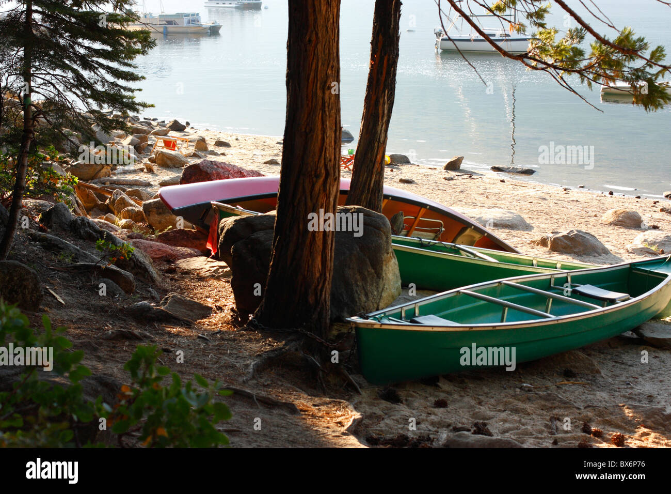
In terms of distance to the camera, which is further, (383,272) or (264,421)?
(383,272)

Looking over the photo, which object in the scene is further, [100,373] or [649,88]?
[649,88]

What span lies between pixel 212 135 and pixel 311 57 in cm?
2076

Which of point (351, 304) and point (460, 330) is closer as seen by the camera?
point (460, 330)

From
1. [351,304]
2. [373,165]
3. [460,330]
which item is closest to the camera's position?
[460,330]

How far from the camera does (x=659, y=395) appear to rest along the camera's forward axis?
218 inches

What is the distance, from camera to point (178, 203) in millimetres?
9164

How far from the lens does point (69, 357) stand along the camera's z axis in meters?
1.99

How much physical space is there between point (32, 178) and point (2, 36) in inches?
61.2

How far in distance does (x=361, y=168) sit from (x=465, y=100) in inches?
1220

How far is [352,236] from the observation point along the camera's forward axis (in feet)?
21.5

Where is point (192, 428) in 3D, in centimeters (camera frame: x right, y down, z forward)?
(-47, 59, 188)

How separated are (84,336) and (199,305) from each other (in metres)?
1.82

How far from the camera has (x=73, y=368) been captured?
389cm

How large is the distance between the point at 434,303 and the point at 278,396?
223 cm

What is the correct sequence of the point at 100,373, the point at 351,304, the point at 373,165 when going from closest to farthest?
1. the point at 100,373
2. the point at 351,304
3. the point at 373,165

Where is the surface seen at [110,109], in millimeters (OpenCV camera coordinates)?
(-2675, -1627, 6887)

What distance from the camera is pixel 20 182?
5219 mm

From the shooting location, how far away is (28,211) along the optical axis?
7.19 metres

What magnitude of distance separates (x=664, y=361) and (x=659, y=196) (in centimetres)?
1392

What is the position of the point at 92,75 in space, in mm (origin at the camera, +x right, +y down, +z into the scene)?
(-2389, -1680, 5695)

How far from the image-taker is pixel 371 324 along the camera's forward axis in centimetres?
495

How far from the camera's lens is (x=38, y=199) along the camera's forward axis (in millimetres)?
8148
